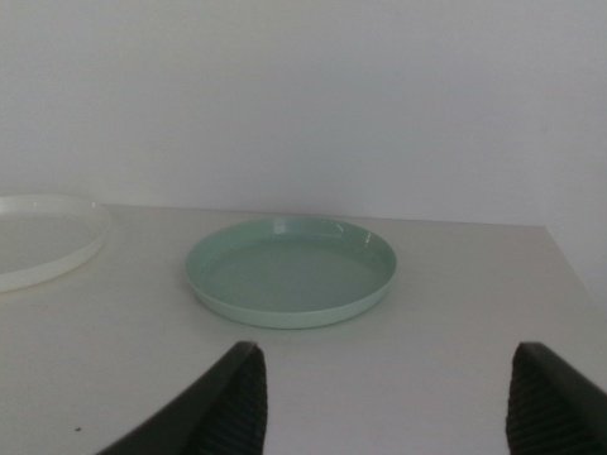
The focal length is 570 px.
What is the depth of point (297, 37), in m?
0.573
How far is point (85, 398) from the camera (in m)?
0.362
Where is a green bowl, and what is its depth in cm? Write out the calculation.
Pixel: (283, 272)
Opposite edges: (186, 273), (393, 273)
Apparent size = 393 - 186 = 207 px
Physical size ~ 18.1 cm
Depth = focal length * physical size / apparent size = 570 * 18.1 / 207 = 49.8 cm
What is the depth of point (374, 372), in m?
0.396
